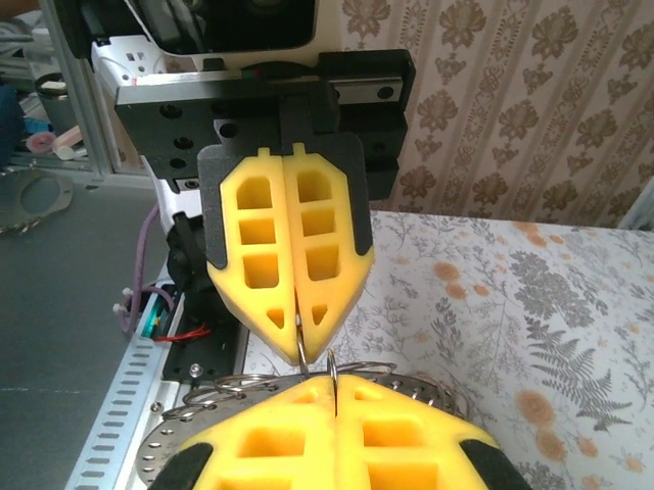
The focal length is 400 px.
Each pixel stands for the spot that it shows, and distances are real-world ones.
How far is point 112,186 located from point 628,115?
0.88m

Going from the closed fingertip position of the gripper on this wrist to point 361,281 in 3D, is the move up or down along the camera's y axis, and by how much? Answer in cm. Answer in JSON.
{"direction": "up", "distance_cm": 2.4}

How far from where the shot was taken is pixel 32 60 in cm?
76.0

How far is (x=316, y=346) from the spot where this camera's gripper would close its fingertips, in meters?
0.03

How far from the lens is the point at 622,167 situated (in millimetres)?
730

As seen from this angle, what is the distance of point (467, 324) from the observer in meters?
0.52

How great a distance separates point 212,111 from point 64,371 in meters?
0.41

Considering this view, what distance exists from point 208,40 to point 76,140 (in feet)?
2.46

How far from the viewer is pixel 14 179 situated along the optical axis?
2.113 feet

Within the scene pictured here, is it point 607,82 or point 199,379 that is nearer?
point 199,379

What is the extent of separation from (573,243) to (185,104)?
72.6 centimetres

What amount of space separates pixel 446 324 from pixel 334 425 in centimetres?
47.5

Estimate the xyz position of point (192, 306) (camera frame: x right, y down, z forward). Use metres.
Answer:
(-0.150, 0.068, 0.436)

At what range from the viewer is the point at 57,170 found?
2.234 feet

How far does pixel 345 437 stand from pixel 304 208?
0.07 metres

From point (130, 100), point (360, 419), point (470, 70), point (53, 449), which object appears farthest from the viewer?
point (470, 70)

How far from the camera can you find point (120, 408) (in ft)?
1.27

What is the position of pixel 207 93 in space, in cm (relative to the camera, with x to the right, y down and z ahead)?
(-3.9, -4.8, 12.7)

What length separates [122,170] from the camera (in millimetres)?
696

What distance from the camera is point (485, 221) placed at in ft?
2.31

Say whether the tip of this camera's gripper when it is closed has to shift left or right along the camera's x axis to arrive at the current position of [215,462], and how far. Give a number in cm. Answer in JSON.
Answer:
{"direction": "left", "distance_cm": 1.9}

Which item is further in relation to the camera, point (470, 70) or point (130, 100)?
point (470, 70)

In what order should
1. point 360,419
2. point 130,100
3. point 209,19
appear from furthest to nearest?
point 130,100 → point 209,19 → point 360,419

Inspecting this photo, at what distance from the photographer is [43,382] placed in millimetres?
401

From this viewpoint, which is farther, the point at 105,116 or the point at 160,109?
the point at 105,116

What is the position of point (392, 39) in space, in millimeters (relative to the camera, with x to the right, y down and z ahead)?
(93, -304, 587)

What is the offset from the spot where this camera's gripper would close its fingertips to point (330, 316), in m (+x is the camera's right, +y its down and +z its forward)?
(-0.001, -0.014, 0.026)
